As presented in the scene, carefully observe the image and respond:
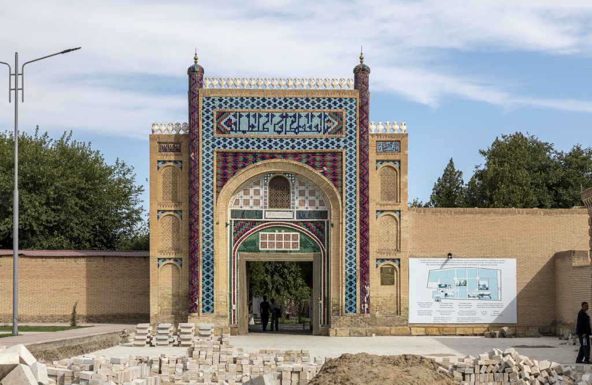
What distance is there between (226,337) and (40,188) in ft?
49.7

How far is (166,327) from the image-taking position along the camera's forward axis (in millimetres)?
22375

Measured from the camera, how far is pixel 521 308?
82.3 feet

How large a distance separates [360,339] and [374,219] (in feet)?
12.1

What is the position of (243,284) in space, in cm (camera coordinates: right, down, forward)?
(-156, 275, 2517)

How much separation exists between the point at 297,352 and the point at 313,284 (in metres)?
8.28

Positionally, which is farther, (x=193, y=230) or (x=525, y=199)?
(x=525, y=199)

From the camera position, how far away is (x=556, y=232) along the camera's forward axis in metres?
25.4

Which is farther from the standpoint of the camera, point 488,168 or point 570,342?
point 488,168

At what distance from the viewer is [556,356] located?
18938mm

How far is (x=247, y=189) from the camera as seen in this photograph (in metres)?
25.2

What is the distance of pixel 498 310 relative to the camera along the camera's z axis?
25.0m

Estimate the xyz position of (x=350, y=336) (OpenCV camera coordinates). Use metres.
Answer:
(1.57, 4.14, 24.17)

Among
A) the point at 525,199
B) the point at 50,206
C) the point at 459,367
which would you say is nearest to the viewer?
the point at 459,367

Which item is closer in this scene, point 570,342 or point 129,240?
point 570,342

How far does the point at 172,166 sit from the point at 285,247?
4.16m

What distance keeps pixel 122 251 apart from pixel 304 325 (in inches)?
251

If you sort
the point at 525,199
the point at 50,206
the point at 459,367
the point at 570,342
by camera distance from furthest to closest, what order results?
the point at 525,199, the point at 50,206, the point at 570,342, the point at 459,367

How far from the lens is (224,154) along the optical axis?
2491 cm

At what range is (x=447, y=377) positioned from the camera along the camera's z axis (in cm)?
1370

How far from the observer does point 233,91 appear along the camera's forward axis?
2498cm

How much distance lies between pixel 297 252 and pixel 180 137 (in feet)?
16.1

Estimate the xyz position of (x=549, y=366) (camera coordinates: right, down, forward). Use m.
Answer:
(4.41, 3.03, 14.65)
